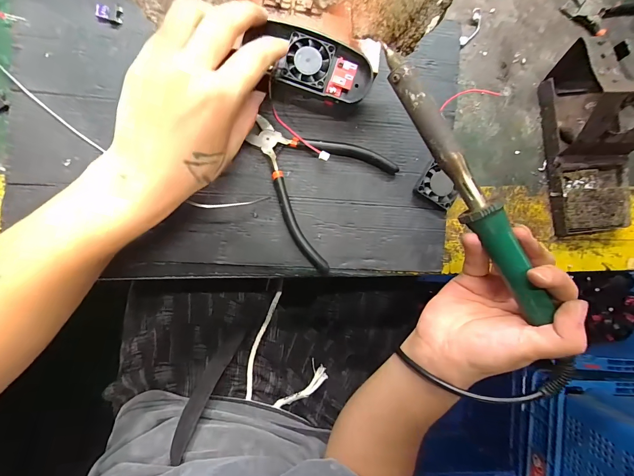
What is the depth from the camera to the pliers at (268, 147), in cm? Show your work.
Opposite edges: (258, 115), (326, 274)
Real size across the line of sight ≈ 16.6 cm
Apparent size = sqrt((326 - 258)^2 + (274 - 115)^2) = 173 px
Focal length ≈ 320 px
Distance = focal length * real size / apparent size = 320 * 16.6 / 173 = 30.7 cm
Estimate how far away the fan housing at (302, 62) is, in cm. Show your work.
Opposite edges: (244, 33), (370, 89)
Real size across the line of sight ≈ 12.3 cm
Apparent size = sqrt((370 - 244)^2 + (89 - 33)^2) = 138 px
Distance = focal length * real size / apparent size = 320 * 12.3 / 138 = 28.5 cm
